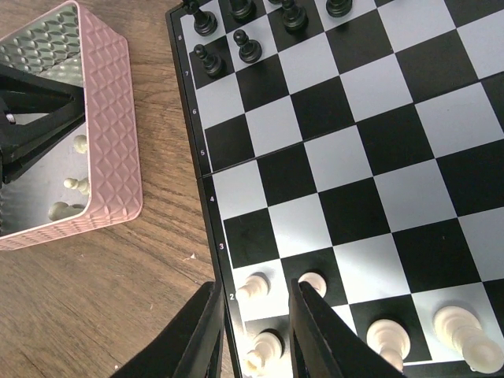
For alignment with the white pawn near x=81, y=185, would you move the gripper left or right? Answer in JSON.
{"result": "left"}

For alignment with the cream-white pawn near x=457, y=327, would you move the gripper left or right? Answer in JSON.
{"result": "right"}

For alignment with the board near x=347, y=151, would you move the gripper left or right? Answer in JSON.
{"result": "right"}

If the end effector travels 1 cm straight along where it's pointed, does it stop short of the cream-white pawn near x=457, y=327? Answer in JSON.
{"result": true}

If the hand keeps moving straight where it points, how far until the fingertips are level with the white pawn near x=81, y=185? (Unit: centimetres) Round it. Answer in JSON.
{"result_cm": 15}

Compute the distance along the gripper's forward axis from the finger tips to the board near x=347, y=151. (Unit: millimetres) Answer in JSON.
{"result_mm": 97}

